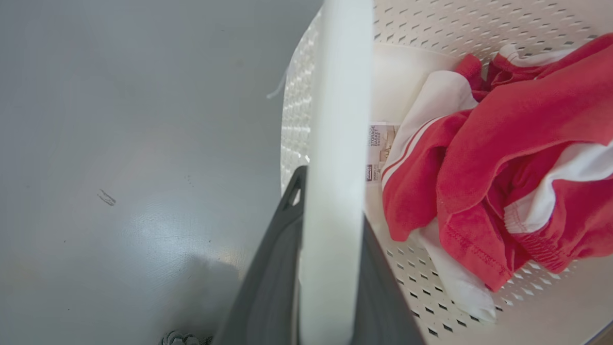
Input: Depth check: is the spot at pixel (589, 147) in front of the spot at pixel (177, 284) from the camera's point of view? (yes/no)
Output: Yes
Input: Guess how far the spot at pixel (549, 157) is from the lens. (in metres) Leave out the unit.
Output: 0.133
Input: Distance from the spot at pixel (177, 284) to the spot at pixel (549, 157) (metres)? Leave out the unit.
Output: 0.364
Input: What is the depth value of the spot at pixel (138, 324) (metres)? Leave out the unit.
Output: 0.292
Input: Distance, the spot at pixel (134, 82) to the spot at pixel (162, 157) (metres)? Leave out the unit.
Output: 0.106
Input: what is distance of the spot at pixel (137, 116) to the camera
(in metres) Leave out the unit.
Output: 0.319
